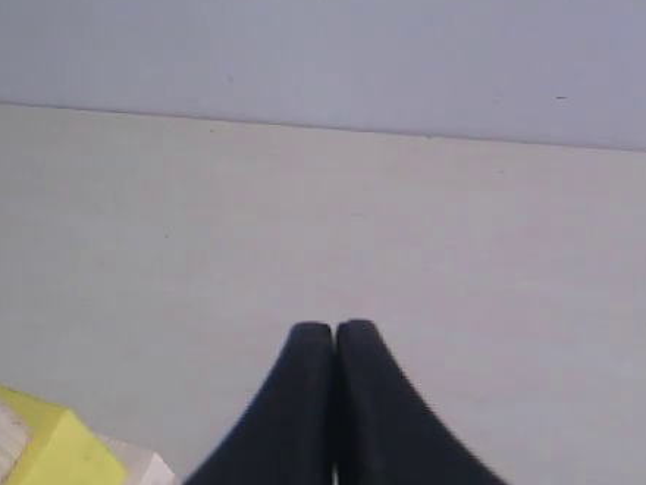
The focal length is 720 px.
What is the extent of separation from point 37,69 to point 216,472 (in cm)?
67.3

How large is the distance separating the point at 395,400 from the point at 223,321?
400 mm

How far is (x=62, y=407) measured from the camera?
0.952 feet

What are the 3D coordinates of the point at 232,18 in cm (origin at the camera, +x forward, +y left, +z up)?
(54.6, 7.0, 17.3)

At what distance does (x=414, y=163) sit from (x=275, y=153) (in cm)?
11.6

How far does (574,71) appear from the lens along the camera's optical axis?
1.587 feet

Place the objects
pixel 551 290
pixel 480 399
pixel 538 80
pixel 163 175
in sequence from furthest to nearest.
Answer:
pixel 163 175, pixel 538 80, pixel 551 290, pixel 480 399

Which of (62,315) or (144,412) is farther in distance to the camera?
(62,315)

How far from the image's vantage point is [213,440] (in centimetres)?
43.0

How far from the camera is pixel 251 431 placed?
8.6 cm

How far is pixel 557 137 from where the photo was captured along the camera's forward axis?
53.5cm

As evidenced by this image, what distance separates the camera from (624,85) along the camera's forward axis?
48.1cm

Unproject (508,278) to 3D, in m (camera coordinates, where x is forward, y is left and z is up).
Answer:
(0.468, -0.119, -0.023)

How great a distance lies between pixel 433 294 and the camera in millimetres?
470

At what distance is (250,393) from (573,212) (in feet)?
0.804

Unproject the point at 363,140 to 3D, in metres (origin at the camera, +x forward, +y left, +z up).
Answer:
(0.580, -0.033, 0.083)

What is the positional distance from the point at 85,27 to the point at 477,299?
0.399 meters

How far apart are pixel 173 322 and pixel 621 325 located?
11.00 inches

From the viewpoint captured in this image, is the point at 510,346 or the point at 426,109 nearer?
the point at 510,346

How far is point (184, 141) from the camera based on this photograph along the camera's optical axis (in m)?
0.618

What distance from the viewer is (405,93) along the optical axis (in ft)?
1.797

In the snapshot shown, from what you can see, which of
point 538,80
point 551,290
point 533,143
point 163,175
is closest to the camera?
point 551,290

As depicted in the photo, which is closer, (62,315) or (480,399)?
(480,399)
